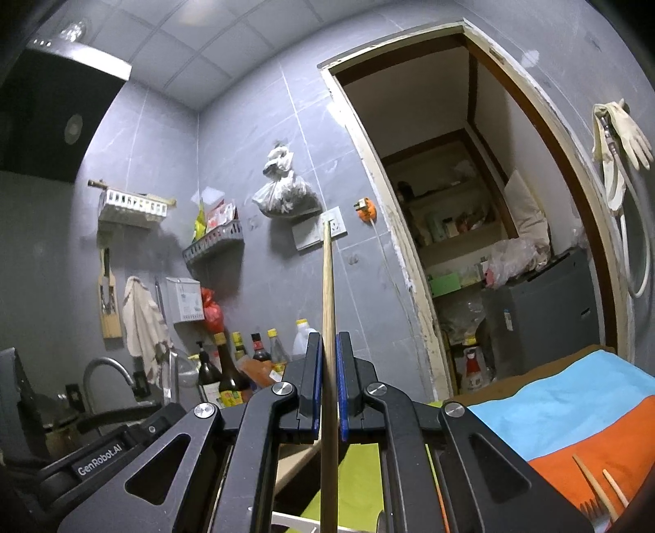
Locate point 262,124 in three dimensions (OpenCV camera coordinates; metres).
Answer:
(-0.266, -0.638, 0.915)

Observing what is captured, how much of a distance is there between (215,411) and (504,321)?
1.249 m

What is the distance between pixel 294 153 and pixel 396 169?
1430 millimetres

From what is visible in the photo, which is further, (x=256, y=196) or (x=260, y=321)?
(x=260, y=321)

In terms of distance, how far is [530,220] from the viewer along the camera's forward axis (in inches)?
44.34

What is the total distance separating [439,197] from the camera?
1813mm

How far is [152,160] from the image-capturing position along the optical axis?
2.711ft

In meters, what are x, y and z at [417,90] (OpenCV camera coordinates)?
(0.649, -1.280, 1.333)

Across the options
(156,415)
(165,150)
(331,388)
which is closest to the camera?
(331,388)

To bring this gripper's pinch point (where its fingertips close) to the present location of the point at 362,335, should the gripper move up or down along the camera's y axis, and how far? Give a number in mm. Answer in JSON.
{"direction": "down", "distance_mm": 140}

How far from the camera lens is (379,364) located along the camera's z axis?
0.676 m

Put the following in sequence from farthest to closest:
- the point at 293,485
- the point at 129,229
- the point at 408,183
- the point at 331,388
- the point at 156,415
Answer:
the point at 408,183
the point at 129,229
the point at 293,485
the point at 156,415
the point at 331,388

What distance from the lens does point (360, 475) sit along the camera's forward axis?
0.255 meters

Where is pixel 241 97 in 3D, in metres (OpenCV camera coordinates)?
(-0.425, -0.899, 1.003)

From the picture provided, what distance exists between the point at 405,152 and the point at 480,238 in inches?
37.35

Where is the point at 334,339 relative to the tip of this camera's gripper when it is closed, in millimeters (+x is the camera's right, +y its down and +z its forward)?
(3, -5, -13)

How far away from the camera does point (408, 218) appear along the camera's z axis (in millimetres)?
1871

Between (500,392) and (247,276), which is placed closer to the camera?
(500,392)

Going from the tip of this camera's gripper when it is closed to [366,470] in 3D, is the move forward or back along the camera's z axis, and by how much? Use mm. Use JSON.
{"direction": "forward", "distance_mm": 136}

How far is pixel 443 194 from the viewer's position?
5.881 ft

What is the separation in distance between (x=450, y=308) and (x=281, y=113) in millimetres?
1667

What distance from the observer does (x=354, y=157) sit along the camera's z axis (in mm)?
740

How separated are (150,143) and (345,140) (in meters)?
0.872

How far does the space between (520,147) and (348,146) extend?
1089mm

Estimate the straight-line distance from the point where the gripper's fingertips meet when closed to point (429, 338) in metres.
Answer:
0.593

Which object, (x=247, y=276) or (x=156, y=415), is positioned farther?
(x=247, y=276)

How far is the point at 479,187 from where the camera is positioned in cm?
165.7
